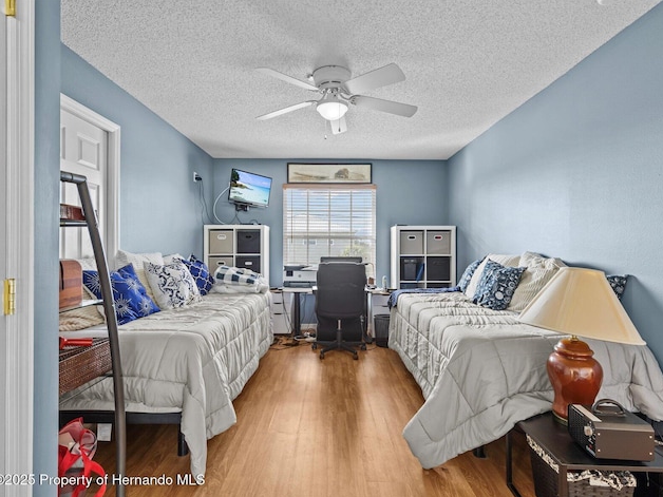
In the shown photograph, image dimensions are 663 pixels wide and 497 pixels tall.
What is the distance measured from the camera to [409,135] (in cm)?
440

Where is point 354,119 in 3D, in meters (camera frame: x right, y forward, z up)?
(0.23, 3.88, 1.29)

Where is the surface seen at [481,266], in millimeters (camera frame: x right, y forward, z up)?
(1469, 3799, -175)

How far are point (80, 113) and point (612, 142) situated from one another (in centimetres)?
345

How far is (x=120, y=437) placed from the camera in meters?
1.68

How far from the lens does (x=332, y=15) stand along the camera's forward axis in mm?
2113

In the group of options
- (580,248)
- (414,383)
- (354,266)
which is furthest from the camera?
(354,266)

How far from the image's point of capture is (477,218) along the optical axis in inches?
181

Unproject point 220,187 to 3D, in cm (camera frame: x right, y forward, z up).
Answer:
(-160, 557, 88)

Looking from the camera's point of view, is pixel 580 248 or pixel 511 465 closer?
pixel 511 465

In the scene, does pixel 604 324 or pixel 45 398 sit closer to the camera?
pixel 45 398

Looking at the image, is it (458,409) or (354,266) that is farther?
(354,266)

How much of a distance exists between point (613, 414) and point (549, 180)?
205 centimetres

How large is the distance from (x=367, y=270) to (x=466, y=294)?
198 centimetres

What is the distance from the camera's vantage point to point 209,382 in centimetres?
215

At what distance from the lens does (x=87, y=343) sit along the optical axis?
5.21 feet

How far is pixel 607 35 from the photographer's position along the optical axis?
233 cm

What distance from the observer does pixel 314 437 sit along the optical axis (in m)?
2.36

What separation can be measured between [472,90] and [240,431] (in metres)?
3.06

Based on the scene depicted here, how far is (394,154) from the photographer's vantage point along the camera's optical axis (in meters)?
5.32

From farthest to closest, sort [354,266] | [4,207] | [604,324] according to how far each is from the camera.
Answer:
[354,266] > [604,324] > [4,207]

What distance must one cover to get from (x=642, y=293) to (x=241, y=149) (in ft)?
14.4

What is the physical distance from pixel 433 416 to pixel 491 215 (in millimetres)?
2759
